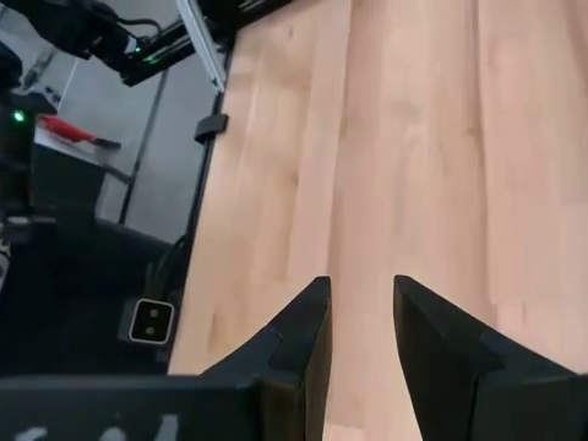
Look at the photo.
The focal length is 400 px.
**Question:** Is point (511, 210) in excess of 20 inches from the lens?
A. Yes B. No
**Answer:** B

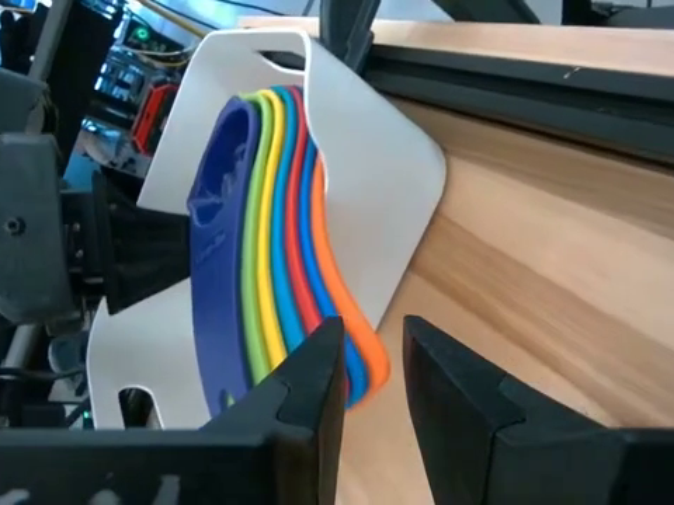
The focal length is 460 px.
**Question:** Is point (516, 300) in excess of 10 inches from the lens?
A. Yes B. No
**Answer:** B

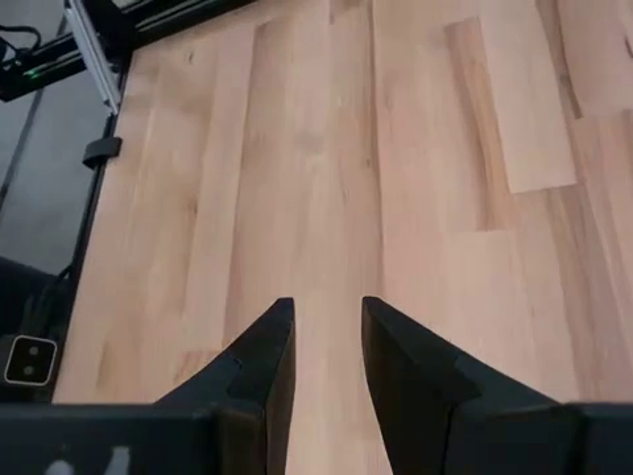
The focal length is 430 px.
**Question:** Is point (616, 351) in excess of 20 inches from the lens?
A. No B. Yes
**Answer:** A

